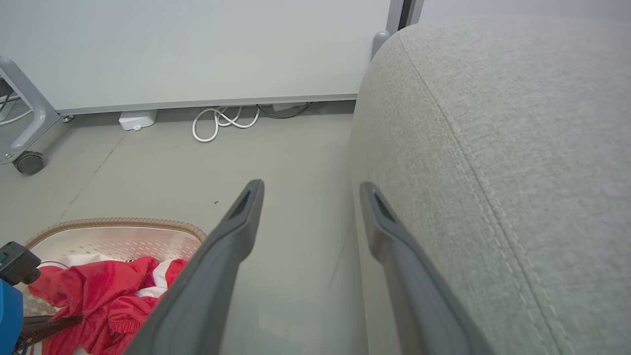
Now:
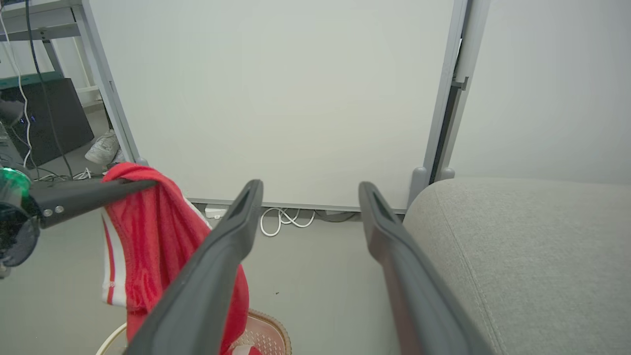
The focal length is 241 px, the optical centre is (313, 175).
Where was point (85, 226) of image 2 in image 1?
out of view
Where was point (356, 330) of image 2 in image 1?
[309, 230]
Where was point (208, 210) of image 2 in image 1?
[123, 120]
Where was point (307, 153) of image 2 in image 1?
[229, 21]
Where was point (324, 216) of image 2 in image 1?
[271, 113]
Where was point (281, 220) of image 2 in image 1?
[218, 122]
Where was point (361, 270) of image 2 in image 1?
[315, 168]
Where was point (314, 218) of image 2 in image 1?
[259, 115]
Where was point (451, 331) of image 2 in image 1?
on the gripper
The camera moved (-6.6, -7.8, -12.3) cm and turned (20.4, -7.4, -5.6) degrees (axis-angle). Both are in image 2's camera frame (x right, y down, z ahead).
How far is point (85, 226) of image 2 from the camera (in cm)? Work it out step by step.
Same point in image 1: out of view, so can't triangulate
Depth by eye ≈ 88.0 cm
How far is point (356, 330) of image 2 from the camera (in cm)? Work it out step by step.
Same point in image 1: (309, 230)
Lens distortion: small
With the camera's turn undone = (309, 230) rotated by (-20.4, 7.4, 5.6) degrees = (331, 334)
Disparity in x = 331 − 356 = -25 px
Pixels from centre = 331 − 313 = 18 px
Depth = (focal length × move right − pixels from centre × move ahead) ÷ disparity = (241 × (-6.6) − 18 × (-12.3)) ÷ (-25) = (-1590.6 − (-221.4)) ÷ (-25) = -1369.2 ÷ (-25) = 54.8 cm
